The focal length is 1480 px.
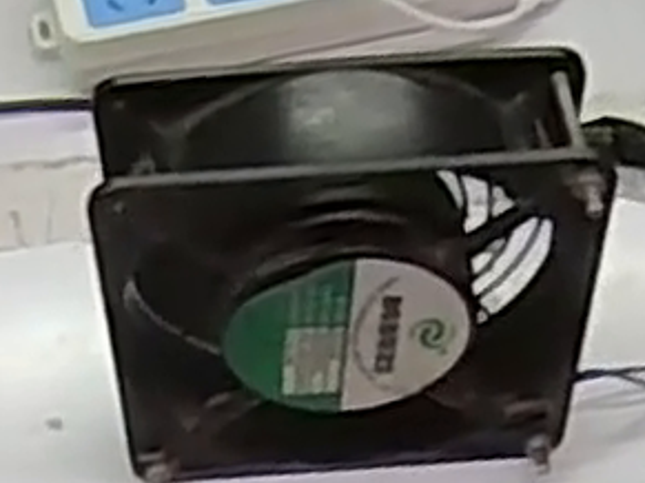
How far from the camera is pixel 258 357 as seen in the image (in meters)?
0.375

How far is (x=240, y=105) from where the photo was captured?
0.353 m

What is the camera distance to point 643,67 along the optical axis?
0.525 meters

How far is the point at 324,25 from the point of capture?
20.27 inches

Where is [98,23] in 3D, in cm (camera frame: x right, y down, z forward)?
(-7.7, -7.5, 50.5)

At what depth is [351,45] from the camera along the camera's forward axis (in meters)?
0.517

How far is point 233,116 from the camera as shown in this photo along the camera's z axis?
1.159 ft

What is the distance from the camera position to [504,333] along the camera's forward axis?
1.324 feet

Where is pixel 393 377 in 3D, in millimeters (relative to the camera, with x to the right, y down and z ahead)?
(18, 35, 386)

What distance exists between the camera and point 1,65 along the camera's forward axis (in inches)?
20.73

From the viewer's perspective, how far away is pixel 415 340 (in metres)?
0.375

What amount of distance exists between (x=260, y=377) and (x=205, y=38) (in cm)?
17.2

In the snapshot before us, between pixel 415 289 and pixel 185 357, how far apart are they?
3.01 inches

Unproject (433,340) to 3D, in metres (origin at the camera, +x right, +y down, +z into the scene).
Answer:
(0.028, 0.025, 0.376)
